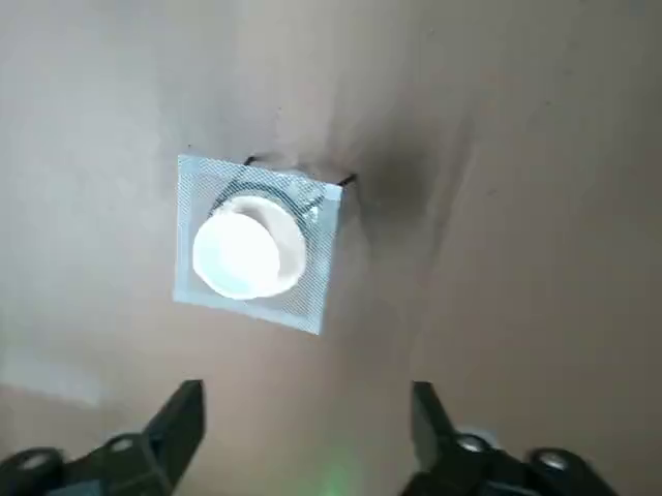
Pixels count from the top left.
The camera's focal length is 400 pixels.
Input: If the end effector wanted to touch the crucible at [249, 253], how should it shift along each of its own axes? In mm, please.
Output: Travel 55 mm left, 34 mm up and 156 mm forward.
